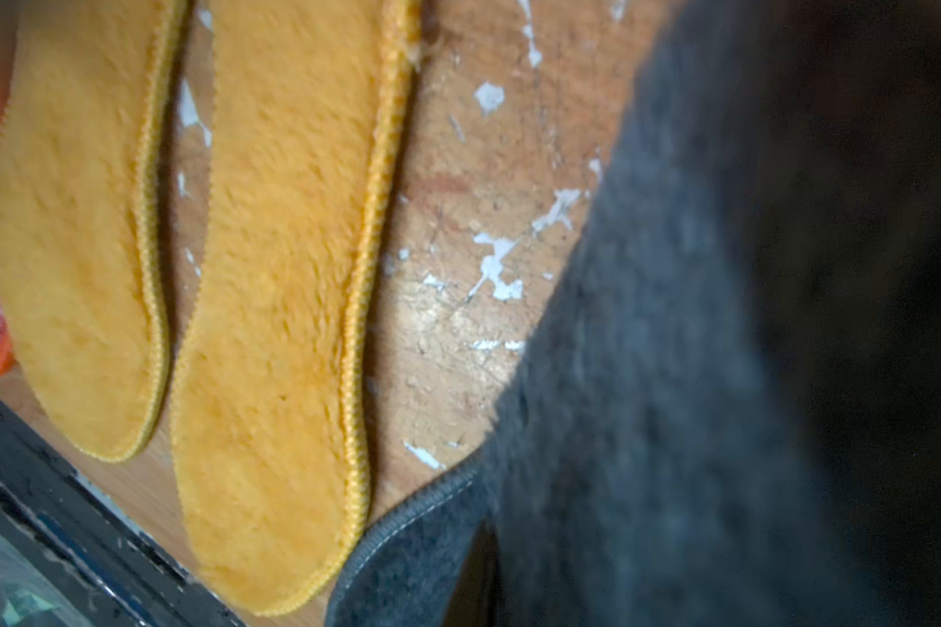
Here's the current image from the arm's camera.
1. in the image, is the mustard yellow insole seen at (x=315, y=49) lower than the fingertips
No.
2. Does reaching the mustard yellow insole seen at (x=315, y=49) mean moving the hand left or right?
Left, judging by the image.
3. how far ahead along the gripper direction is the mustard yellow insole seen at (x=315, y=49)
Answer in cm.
About 4.1cm along the axis.
